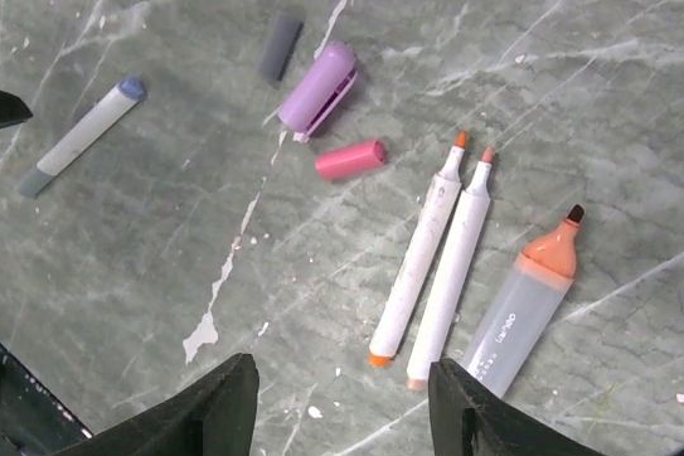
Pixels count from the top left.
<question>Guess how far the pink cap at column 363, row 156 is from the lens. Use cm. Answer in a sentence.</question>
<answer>Measured from the camera, the pink cap at column 363, row 156 is 24.2 centimetres away.</answer>
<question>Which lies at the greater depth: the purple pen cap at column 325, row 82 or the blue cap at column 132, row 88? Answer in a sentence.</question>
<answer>In this photo, of the purple pen cap at column 325, row 82 and the blue cap at column 132, row 88, the more distant one is the blue cap.</answer>
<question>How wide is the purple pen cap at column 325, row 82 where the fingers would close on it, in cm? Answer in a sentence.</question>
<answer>Edge to edge, the purple pen cap at column 325, row 82 spans 1.8 centimetres.</answer>
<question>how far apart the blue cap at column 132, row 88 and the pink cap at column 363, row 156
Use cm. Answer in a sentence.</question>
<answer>As the crow flies, the blue cap at column 132, row 88 to the pink cap at column 363, row 156 is 14.4 centimetres.</answer>
